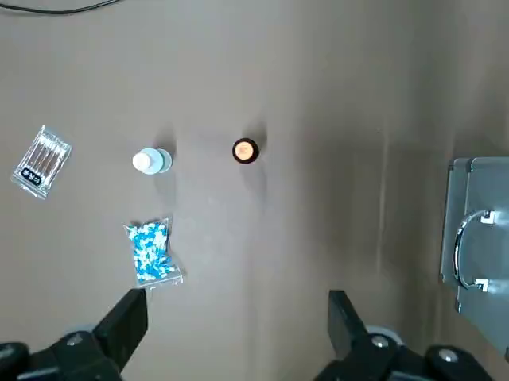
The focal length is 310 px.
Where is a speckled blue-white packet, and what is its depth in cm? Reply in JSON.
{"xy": [156, 267], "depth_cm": 62.5}
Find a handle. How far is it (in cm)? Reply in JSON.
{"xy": [487, 216], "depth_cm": 41.9}
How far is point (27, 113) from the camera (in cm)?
60.3
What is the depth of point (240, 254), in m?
0.623
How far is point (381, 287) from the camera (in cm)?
62.2
